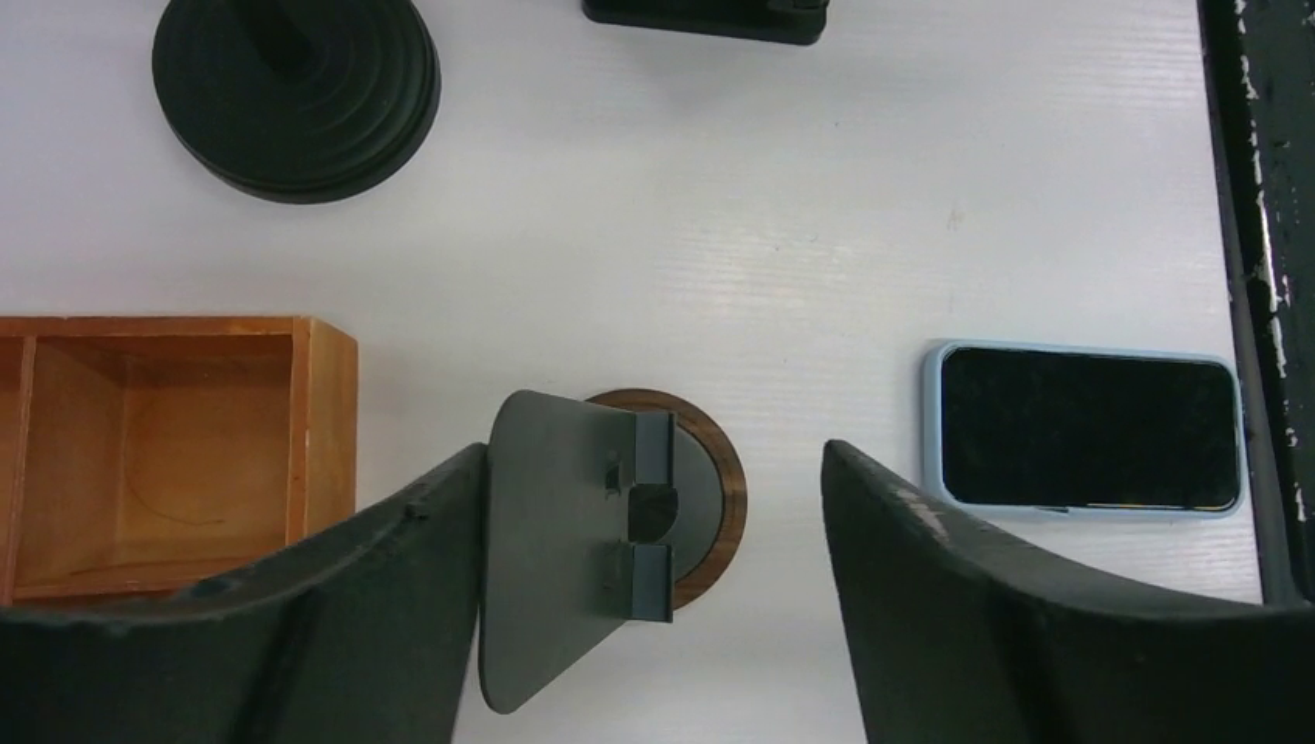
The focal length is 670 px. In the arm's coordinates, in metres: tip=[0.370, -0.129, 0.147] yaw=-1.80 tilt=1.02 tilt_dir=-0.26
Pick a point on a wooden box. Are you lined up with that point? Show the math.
Wooden box: at (155, 450)
Spot straight below the gripper: (647, 460)
Offset right in the image ≈ -0.192 m
Offset up in the image ≈ 0.004 m
Image right, in the arm's axes = (cos(yaw), sin(yaw)) = (cos(-1.80), sin(-1.80)) = (-0.227, -0.974)
Image up, in the arm's axes = (-sin(yaw), cos(yaw)) = (0.974, -0.227)
Move = offset right * image right + offset up * image up = -0.192 * (-0.227, -0.974) + 0.004 * (0.974, -0.227) = (0.047, 0.186) m
Goal = tip + move = (0.370, -0.129) + (0.047, 0.186) = (0.417, 0.057) m
Length of the move = sqrt(0.047^2 + 0.186^2) = 0.192 m
Lined up (within 0.02 m)? 0.192 >= 0.02, so no
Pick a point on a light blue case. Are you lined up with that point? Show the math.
Light blue case: at (1084, 430)
Spot straight below the gripper: (647, 460)
Offset right in the image ≈ 0.197 m
Offset up in the image ≈ 0.013 m
Image right, in the arm's axes = (cos(yaw), sin(yaw)) = (cos(-1.80), sin(-1.80)) = (-0.227, -0.974)
Image up, in the arm's axes = (-sin(yaw), cos(yaw)) = (0.974, -0.227)
Move = offset right * image right + offset up * image up = 0.197 * (-0.227, -0.974) + 0.013 * (0.974, -0.227) = (-0.032, -0.195) m
Goal = tip + move = (0.370, -0.129) + (-0.032, -0.195) = (0.338, -0.324) m
Length of the move = sqrt((-0.032)^2 + (-0.195)^2) = 0.198 m
Lined up (within 0.02 m)? 0.198 >= 0.02, so no
